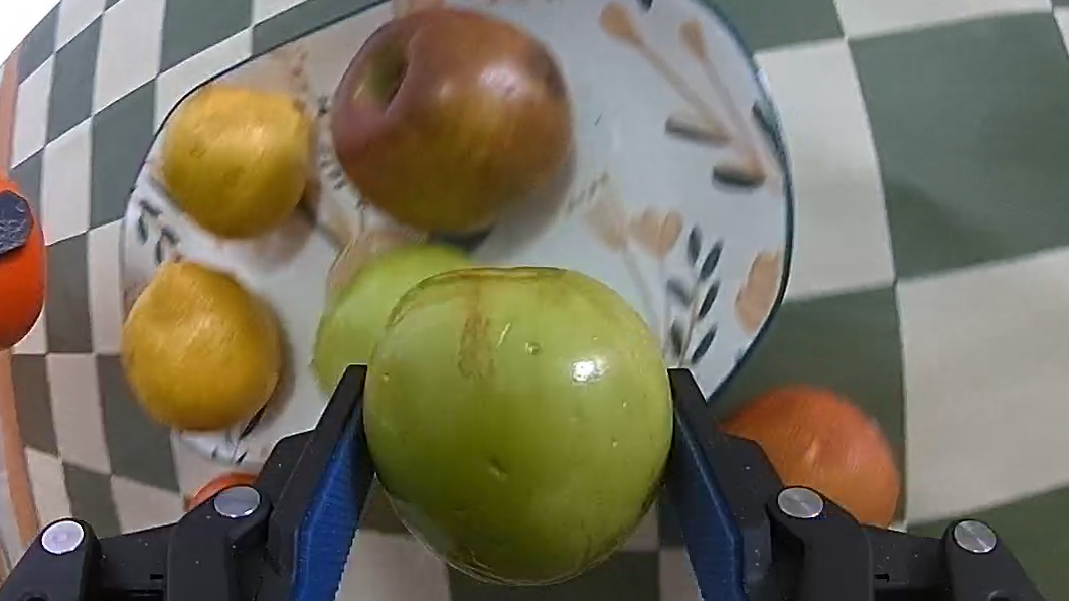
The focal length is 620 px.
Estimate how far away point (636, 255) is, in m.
0.179
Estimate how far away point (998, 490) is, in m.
0.134
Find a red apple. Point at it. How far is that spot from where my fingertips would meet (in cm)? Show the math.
Where the fingertips would meet: at (520, 392), depth: about 12.9 cm
Red apple: at (450, 113), depth: about 14.6 cm
Forward = object depth - fingertip depth = 14.6 - 12.9 = 1.7 cm
Right of the fingertips: about -1.7 cm
Down from the fingertips: about -6.2 cm
Straight-line distance = sqrt(forward^2 + right^2 + down^2) = sqrt(1.7^2 + (-1.7)^2 + (-6.2)^2) = 6.6 cm
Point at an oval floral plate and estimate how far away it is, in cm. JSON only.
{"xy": [668, 203], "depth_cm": 17.6}
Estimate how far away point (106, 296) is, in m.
0.302
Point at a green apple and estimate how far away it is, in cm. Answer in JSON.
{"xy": [517, 394], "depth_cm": 8.3}
